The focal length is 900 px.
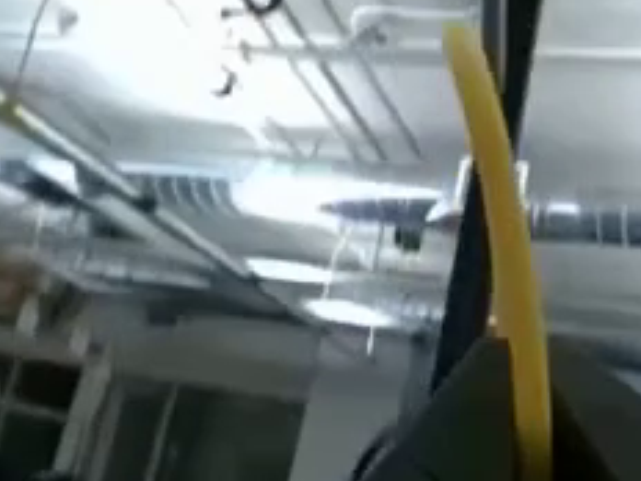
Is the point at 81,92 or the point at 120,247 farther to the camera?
the point at 120,247

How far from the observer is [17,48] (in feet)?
13.824

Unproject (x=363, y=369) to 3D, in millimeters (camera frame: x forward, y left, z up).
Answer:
(6321, -314, -897)

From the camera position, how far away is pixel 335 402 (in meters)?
6.203

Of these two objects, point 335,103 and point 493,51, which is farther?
point 335,103

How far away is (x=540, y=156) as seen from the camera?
13.582ft

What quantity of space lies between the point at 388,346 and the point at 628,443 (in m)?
6.255

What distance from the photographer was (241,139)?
4.713m

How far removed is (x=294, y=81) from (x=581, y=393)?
4022mm

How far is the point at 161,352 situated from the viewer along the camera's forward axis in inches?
247.98

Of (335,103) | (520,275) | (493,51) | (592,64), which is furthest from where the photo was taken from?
(335,103)

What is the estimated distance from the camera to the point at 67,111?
480.7cm

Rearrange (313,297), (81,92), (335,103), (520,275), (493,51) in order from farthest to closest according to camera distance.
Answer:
(313,297), (81,92), (335,103), (493,51), (520,275)

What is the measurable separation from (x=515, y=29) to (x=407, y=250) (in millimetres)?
4449

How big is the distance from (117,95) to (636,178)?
8.319ft

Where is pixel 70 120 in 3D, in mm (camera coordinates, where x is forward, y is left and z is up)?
(4888, 1298, 634)

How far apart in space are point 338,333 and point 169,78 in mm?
2696

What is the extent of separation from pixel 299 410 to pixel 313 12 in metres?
3.353

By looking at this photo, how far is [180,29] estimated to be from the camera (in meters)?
3.785

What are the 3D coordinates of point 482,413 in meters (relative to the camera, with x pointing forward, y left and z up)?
(0.083, -0.015, -0.016)

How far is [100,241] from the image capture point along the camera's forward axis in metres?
5.963

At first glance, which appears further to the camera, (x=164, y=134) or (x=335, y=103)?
(x=164, y=134)

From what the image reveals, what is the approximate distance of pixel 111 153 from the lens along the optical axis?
5.026 m
